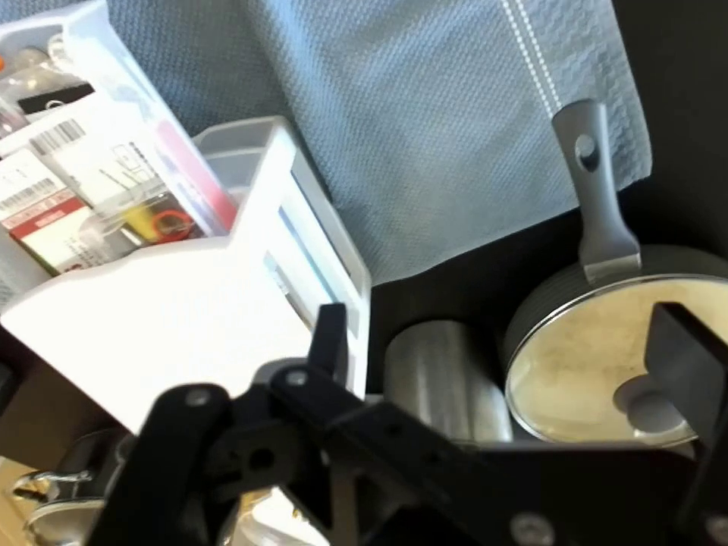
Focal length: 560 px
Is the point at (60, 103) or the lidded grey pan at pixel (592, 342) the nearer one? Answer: point at (60, 103)
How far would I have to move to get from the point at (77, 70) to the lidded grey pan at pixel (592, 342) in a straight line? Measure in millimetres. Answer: 538
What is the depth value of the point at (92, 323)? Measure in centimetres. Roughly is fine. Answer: 37
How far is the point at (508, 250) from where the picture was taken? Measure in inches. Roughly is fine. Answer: 21
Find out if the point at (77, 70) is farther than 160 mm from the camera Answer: yep
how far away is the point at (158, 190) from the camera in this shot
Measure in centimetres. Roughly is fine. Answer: 34
